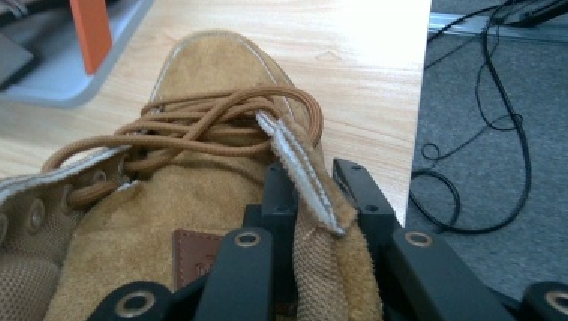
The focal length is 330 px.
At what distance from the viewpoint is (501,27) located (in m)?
1.13

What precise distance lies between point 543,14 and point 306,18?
1169 mm

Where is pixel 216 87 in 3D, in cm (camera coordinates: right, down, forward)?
(-4.0, -4.3, 19.3)

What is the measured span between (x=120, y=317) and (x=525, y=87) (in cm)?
126.3

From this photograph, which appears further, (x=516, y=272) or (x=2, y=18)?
(x=516, y=272)

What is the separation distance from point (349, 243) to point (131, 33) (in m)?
0.33

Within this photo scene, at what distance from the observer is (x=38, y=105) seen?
0.968 feet

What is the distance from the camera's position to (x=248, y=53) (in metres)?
0.20

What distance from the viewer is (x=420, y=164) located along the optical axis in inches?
37.28

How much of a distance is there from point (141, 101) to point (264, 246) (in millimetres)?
255

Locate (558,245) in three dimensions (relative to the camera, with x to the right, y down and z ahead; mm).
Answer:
(683, 211, 798)

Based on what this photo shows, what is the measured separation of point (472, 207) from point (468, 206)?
1.2 cm

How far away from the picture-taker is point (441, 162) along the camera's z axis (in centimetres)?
94.1

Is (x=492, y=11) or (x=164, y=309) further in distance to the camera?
(x=492, y=11)

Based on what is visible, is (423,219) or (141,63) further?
(423,219)

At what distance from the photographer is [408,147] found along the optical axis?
23.3 cm

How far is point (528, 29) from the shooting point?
1.11 m

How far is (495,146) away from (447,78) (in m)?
0.27

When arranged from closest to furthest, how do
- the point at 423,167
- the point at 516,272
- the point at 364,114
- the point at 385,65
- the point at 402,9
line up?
the point at 364,114, the point at 385,65, the point at 402,9, the point at 516,272, the point at 423,167

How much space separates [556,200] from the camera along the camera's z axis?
0.85 m

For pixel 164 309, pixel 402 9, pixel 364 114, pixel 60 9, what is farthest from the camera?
pixel 60 9

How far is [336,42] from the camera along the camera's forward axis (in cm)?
28.9

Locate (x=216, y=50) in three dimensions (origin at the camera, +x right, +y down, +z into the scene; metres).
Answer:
(-0.042, -0.069, 0.207)
